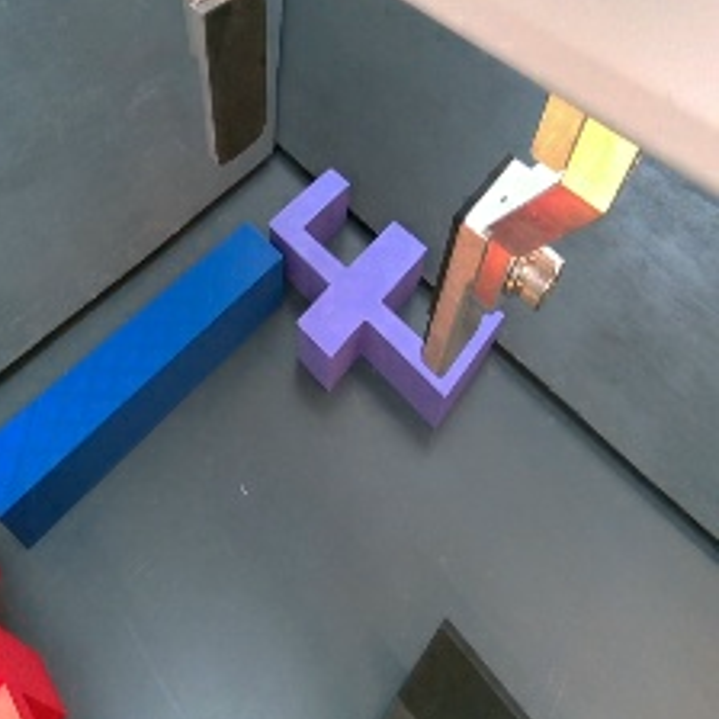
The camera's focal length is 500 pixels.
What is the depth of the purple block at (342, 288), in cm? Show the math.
Actual size ~ 15.5 cm
Opposite edges: (270, 223), (457, 390)
Apparent size = sqrt((457 - 270)**2 + (390 - 223)**2) = 251 px
Distance = focal length * actual size / apparent size = 500 * 15.5 / 251 = 30.9 cm
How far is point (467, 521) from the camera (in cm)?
29.5
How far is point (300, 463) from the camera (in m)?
0.311
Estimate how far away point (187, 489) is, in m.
0.303
